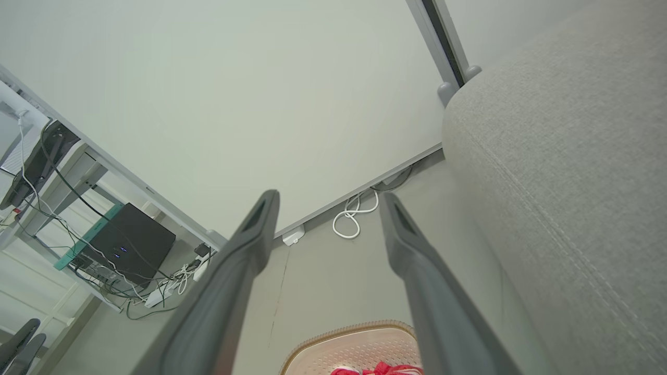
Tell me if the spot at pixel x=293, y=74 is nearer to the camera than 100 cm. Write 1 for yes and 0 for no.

1

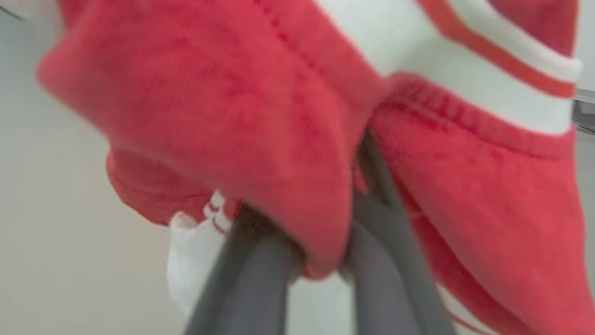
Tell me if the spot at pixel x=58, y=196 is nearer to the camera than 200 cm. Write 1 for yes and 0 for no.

1

